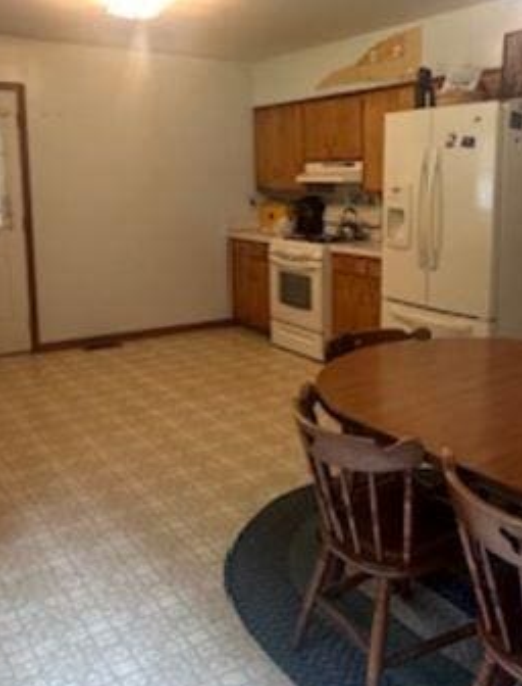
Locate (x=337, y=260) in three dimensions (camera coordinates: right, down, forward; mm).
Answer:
(582, -627, 5037)

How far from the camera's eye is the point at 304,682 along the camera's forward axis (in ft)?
7.01

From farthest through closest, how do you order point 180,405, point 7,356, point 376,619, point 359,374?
point 7,356
point 180,405
point 359,374
point 376,619

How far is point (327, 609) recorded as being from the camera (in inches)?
86.0

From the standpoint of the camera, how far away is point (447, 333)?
3.92m

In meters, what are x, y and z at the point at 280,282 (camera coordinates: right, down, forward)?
(0.19, -0.52, 5.63)

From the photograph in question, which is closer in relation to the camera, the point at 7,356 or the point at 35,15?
the point at 35,15

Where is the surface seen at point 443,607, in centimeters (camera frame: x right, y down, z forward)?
(64, 88, 246)

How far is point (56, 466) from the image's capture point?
12.1 ft

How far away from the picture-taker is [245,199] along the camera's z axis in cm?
656

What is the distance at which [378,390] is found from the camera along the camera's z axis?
2.21 metres

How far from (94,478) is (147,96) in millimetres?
3592

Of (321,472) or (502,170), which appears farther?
(502,170)

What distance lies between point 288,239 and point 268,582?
11.0ft

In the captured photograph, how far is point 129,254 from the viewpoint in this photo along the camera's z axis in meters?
6.12

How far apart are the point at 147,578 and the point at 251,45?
4.24 meters

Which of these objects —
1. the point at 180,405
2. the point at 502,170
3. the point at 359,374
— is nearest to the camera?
the point at 359,374

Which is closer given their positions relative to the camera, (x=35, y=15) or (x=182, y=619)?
(x=182, y=619)

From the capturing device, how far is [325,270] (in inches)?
202

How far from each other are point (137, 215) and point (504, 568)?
497 centimetres

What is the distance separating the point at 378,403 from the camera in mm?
2102

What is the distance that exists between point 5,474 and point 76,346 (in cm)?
246

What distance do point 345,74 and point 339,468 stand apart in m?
4.15
